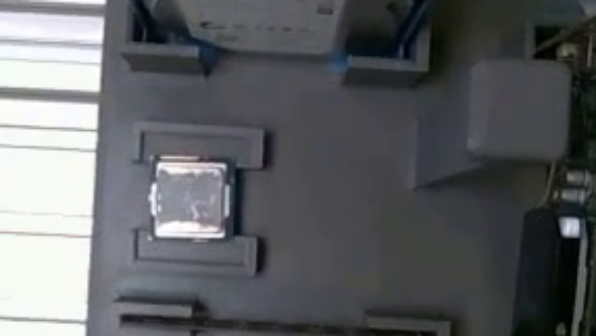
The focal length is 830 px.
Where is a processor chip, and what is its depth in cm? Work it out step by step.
Position in the image: (192, 190)
Opposite edges: (150, 198), (231, 202)
Apparent span = sqrt((231 - 150)^2 + (202 - 198)^2) = 81 px
Actual span: about 3.5 cm
Distance from the camera = focal length * actual span / apparent span = 830 * 3.5 / 81 = 35.9 cm
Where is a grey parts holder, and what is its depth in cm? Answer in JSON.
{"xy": [351, 309], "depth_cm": 36.9}
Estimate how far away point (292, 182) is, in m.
0.368
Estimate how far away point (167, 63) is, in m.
0.348
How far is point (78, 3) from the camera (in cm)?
37.3
